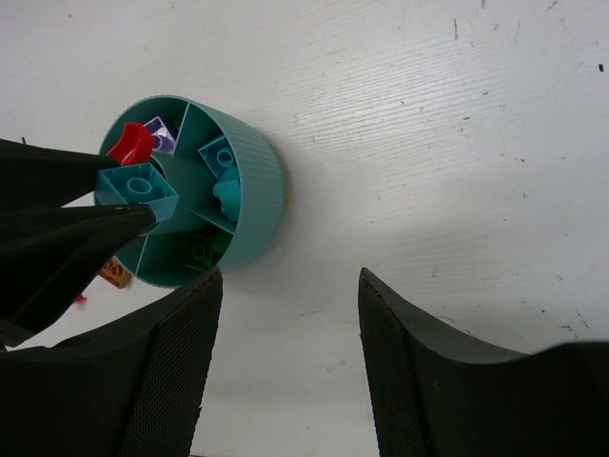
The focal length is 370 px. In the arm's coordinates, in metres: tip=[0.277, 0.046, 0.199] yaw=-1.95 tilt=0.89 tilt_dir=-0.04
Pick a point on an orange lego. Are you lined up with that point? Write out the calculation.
Orange lego: pixel (112, 271)
Going straight down, the gripper lands at: (381, 240)
Error right in the picture ≈ -0.309 m
Error up in the picture ≈ -0.048 m
Picture right, in the arm's axes = (cos(yaw), sin(yaw)) = (cos(-1.95), sin(-1.95)) = (-0.370, -0.929)
Picture up, in the arm's axes = (-sin(yaw), cos(yaw)) = (0.929, -0.370)
Move = error right × picture right + error up × picture up = -0.309 × (-0.370, -0.929) + (-0.048) × (0.929, -0.370) = (0.070, 0.305) m
Goal = tip + move = (0.277, 0.046) + (0.070, 0.305) = (0.347, 0.351) m
Distance to move = √(0.070² + 0.305²) = 0.313 m
Lined up (within 0.02 m)? 0.313 ≥ 0.02, so no
